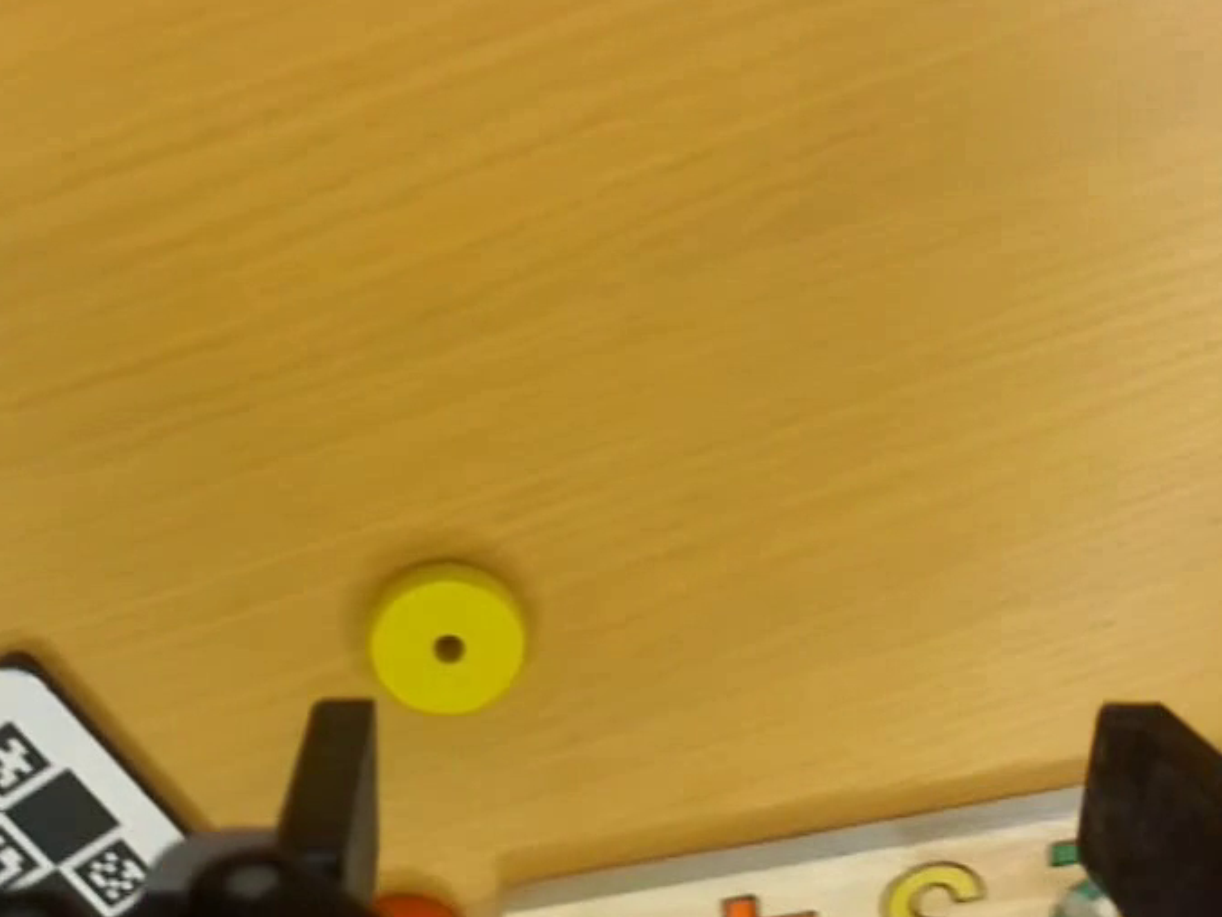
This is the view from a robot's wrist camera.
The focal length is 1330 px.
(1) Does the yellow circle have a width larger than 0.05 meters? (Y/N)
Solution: N
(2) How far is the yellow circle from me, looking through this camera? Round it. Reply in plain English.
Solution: Its depth is about 0.31 meters.
